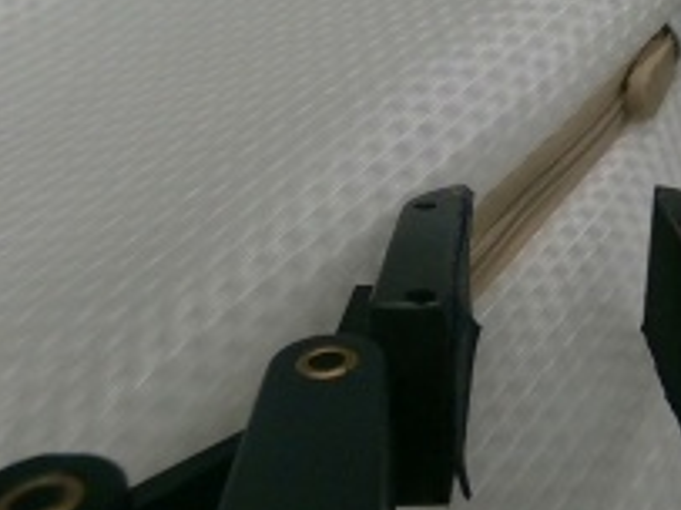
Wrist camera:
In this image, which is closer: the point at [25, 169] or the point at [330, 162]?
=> the point at [330, 162]
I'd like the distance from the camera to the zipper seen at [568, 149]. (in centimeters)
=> 12.4 cm
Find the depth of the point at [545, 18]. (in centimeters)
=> 13.1 cm
